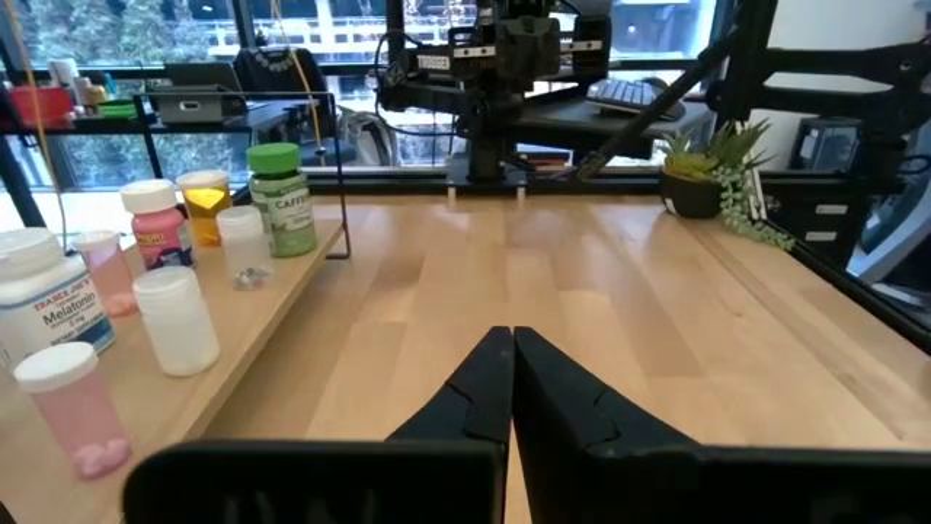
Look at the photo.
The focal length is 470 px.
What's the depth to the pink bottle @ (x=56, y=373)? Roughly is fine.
Approx. 8in
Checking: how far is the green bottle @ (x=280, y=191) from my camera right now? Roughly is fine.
Approx. 17in
